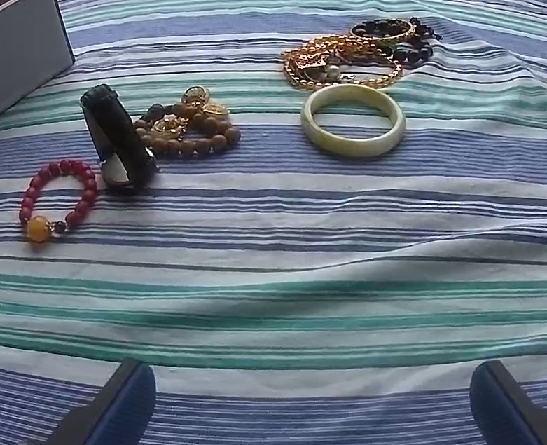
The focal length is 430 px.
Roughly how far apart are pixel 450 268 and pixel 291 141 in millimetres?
144

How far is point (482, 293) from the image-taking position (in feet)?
0.736

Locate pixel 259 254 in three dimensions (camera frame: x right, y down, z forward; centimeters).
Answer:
(-0.8, 1.8, 24.9)

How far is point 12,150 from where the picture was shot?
0.326 metres

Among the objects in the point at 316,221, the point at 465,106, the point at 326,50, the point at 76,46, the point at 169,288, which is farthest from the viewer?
the point at 76,46

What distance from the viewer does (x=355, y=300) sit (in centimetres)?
22.7

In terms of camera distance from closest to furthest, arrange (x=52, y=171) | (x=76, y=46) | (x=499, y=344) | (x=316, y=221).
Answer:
(x=499, y=344) < (x=316, y=221) < (x=52, y=171) < (x=76, y=46)

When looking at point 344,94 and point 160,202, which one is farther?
point 344,94

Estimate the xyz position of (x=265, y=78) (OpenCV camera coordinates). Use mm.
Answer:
(-9, -126, 362)

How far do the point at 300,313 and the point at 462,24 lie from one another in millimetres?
405

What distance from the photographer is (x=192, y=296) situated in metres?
0.232

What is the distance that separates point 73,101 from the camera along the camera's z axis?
1.187 ft

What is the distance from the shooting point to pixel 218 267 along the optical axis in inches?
9.66

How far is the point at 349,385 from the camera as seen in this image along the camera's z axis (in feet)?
0.651

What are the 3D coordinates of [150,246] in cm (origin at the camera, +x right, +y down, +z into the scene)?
(-7.6, 1.4, 25.7)

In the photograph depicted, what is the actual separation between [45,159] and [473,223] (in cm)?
32.4

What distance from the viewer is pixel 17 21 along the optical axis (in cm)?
32.5

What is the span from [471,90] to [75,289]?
35.3cm

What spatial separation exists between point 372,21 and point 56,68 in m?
0.334

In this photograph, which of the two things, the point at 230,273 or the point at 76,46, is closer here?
the point at 230,273

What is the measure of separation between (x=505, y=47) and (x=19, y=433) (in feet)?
1.796

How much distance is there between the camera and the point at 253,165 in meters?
0.294

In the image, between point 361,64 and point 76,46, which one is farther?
point 76,46
